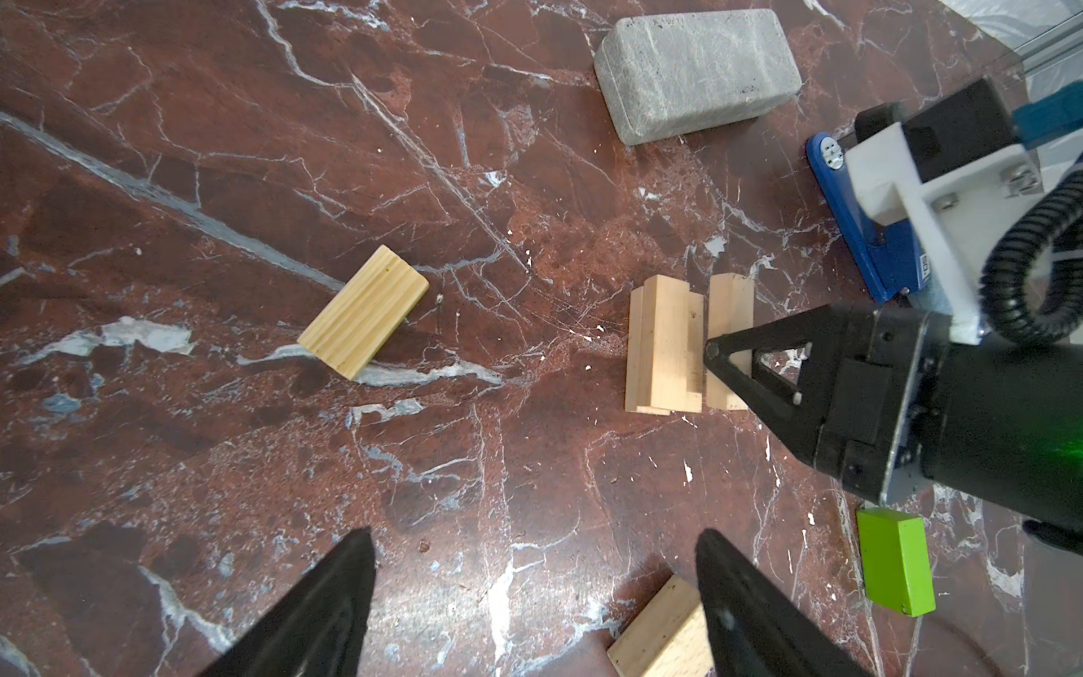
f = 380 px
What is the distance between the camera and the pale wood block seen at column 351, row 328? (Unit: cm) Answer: Approx. 18.4 cm.
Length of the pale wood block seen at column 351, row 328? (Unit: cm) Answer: Approx. 6.0 cm.
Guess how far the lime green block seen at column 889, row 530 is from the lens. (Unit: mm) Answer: Approx. 281 mm.
